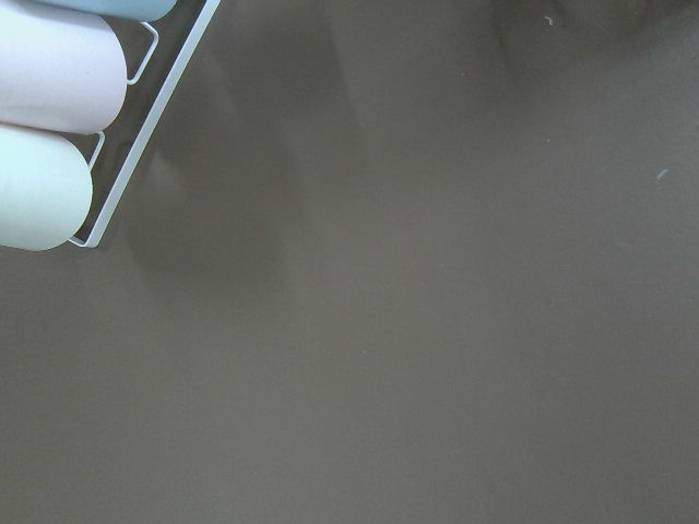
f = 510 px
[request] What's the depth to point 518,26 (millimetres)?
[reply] 371 mm
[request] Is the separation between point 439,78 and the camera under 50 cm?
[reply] yes
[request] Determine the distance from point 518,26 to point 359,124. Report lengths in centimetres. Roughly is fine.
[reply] 13 cm
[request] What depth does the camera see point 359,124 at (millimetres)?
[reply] 382 mm
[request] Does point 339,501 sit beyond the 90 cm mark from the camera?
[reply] no
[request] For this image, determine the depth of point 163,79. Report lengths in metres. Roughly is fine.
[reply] 0.39 m
